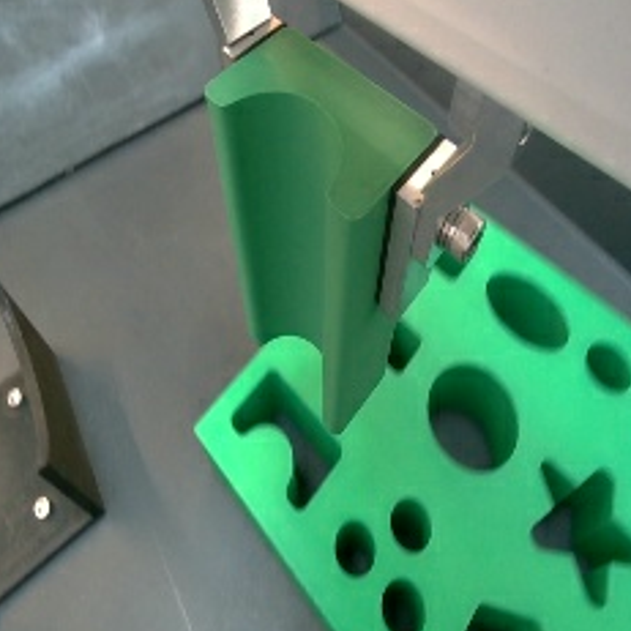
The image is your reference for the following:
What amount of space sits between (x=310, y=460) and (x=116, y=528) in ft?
0.435

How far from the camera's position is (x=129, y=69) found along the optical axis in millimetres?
426

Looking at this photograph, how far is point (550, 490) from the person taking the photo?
248 mm

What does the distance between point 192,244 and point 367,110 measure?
0.289 m

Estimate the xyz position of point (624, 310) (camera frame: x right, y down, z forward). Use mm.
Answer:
(244, -3, 342)

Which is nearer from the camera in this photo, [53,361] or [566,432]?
[566,432]

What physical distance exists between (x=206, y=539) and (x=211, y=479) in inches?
1.17

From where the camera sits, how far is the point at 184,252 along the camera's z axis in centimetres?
37.6

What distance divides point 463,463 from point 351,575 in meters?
0.093

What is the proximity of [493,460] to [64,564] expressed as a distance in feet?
0.932

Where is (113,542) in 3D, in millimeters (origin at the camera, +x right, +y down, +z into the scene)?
(-132, 111, 273)

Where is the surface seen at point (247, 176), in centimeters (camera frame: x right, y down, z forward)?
(-2.3, -3.5, 14.2)

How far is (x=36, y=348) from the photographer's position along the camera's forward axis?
0.292 meters

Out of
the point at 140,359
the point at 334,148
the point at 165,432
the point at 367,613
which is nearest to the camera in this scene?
the point at 334,148

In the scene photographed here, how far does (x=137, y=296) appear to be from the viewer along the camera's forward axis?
35.7 cm

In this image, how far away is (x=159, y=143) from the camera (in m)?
0.439

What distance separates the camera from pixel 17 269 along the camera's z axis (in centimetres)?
37.2

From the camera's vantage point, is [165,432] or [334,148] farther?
[165,432]

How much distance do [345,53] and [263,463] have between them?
0.404 metres

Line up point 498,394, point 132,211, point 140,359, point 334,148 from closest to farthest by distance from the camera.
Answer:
1. point 334,148
2. point 498,394
3. point 140,359
4. point 132,211

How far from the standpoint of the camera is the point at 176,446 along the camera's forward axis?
0.984 ft

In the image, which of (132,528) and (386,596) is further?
(132,528)

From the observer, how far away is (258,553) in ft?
0.886
